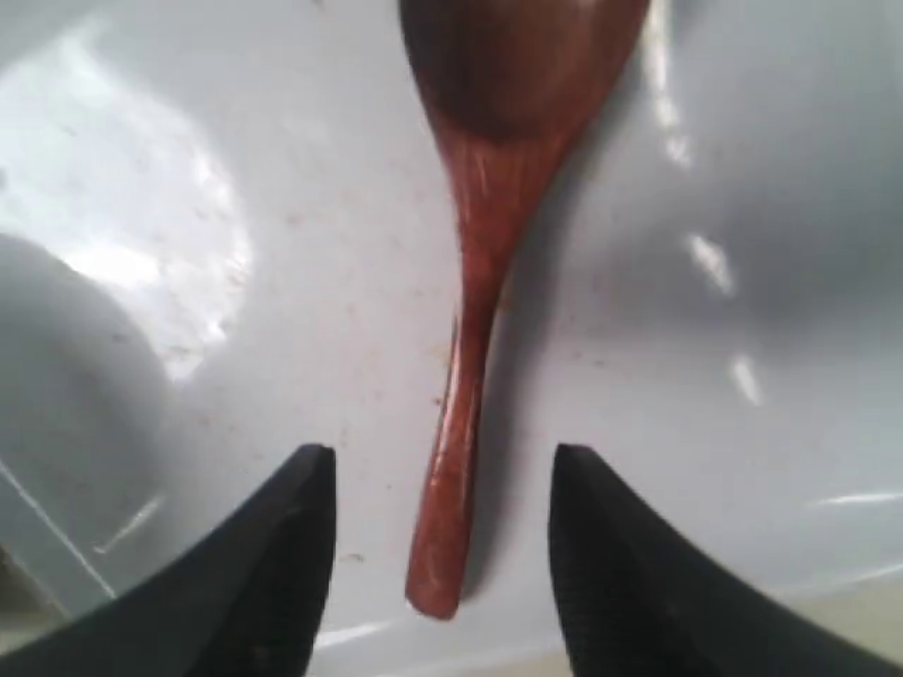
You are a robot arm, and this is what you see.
**Still short of the spoon handle located at [440, 543] after the jaws advance 60 millimeters straight ahead? (Y/N)**
N

**Sideways and up-down adjustment to point the claw at the spoon handle located at [440, 543] (mm)? Tell me briefly.**
Roughly 1 millimeter left and 43 millimeters down.

